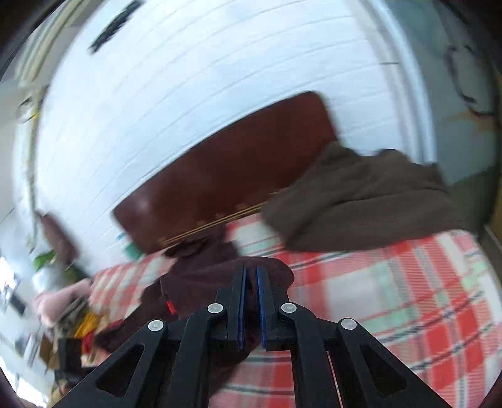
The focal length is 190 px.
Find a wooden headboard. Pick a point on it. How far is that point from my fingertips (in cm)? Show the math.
Where the fingertips would meet: pixel (252, 270), depth: about 12.9 cm
Wooden headboard: pixel (222, 180), depth: about 54.7 cm
Forward = object depth - fingertip depth = 54.7 - 12.9 = 41.8 cm
Right of the fingertips: about -8.3 cm
Down from the fingertips: about -14.1 cm
Distance = sqrt(forward^2 + right^2 + down^2) = sqrt(41.8^2 + (-8.3)^2 + (-14.1)^2) = 44.9 cm
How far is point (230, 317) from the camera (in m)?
0.074
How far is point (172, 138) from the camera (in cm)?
50.7
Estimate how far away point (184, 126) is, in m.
0.486
